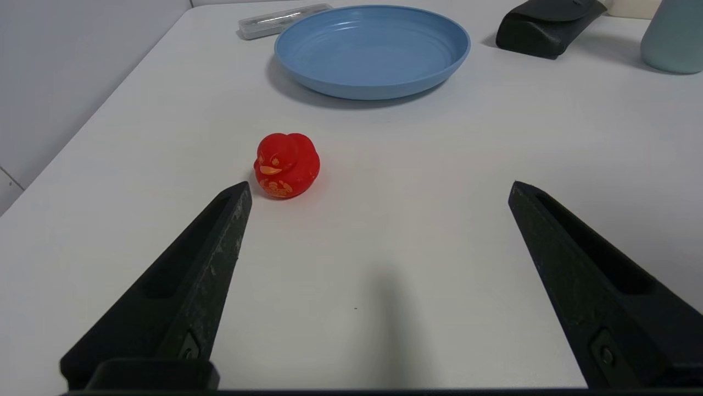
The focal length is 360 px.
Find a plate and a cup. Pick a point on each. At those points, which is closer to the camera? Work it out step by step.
Plate: at (373, 50), depth: about 39.6 cm
Cup: at (673, 36), depth: about 32.5 cm
Comparison: 32.5 < 39.6
Closer to the camera: cup
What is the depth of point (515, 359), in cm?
16.6
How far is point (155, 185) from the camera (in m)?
0.266
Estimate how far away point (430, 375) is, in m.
0.163
